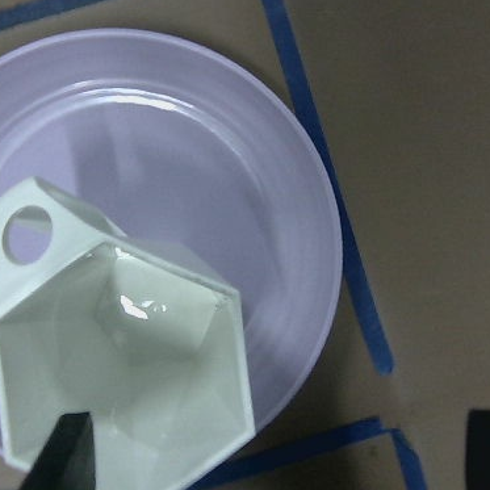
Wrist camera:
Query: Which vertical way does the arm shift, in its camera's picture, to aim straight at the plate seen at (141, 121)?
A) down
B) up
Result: B
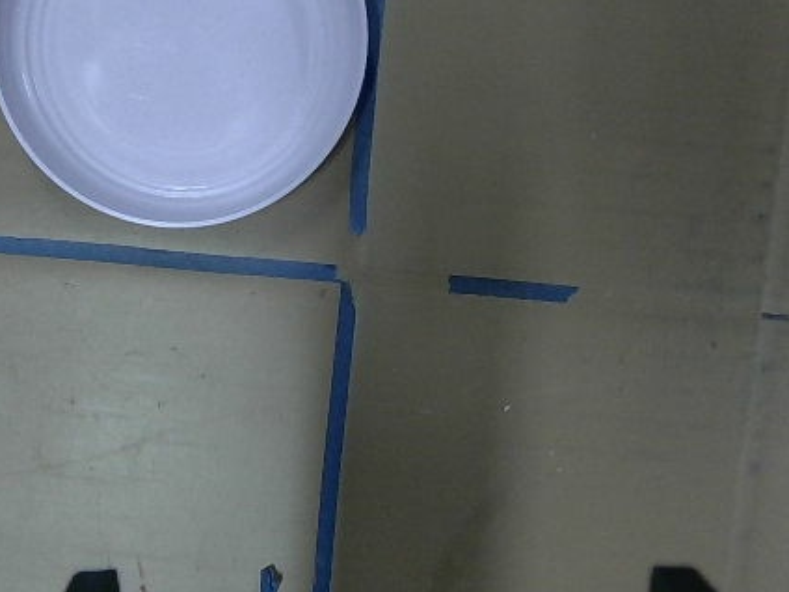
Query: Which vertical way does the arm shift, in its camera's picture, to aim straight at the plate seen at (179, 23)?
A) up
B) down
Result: A
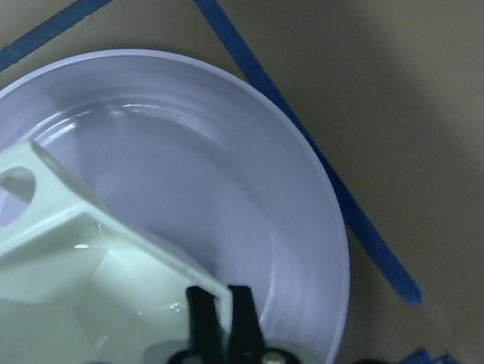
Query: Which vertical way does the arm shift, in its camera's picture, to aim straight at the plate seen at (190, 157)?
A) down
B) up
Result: B
